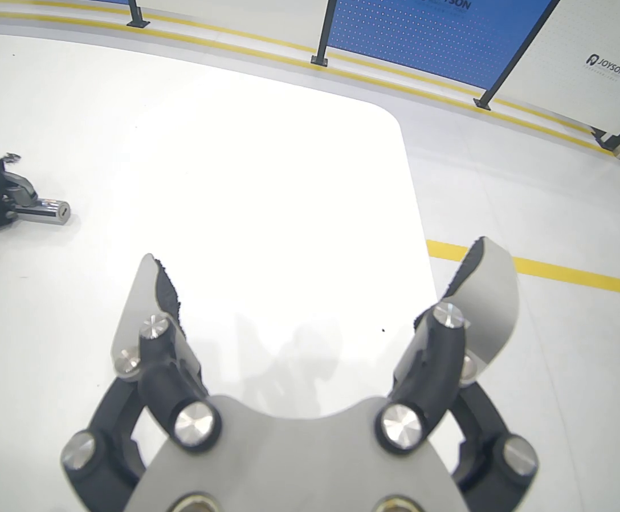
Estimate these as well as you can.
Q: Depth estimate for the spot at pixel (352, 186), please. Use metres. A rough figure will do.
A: Estimated at 0.31 metres.
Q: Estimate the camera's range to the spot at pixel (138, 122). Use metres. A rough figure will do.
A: About 0.30 metres.
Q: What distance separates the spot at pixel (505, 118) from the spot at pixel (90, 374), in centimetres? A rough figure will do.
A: Just about 299 centimetres.
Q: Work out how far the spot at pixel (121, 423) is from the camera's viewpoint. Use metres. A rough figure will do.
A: Looks like 0.07 metres.
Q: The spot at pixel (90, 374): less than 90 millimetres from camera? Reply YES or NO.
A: NO.
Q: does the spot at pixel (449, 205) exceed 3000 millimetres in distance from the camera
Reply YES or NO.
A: NO.
